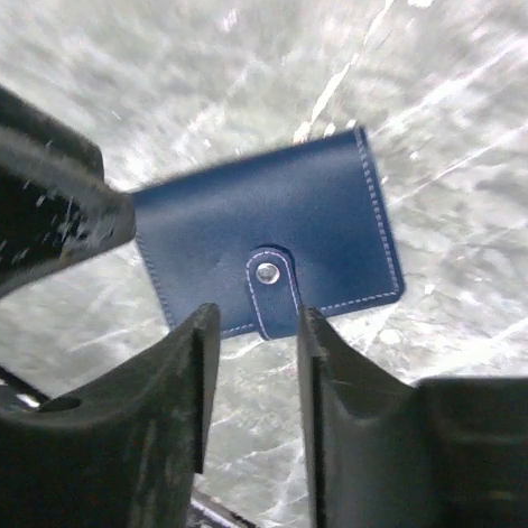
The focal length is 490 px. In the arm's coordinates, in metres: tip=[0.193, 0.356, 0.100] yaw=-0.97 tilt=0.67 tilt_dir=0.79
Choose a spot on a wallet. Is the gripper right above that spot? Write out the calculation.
Wallet: pixel (266, 237)
Spot straight below the gripper: (283, 273)
Error right in the picture ≈ -0.007 m
Error up in the picture ≈ 0.016 m
Picture right, in the arm's axes = (cos(yaw), sin(yaw)) = (cos(-0.97), sin(-0.97)) = (0.565, -0.825)
Picture up, in the arm's axes = (-sin(yaw), cos(yaw)) = (0.825, 0.565)
Move = error right · picture right + error up · picture up = -0.007 · (0.565, -0.825) + 0.016 · (0.825, 0.565) = (0.009, 0.015) m
Goal = tip + move = (0.193, 0.356) + (0.009, 0.015) = (0.202, 0.371) m
Length of the move = √(0.009² + 0.015²) = 0.017 m
Lined up (within 0.02 m)? 0.017 < 0.02, so yes
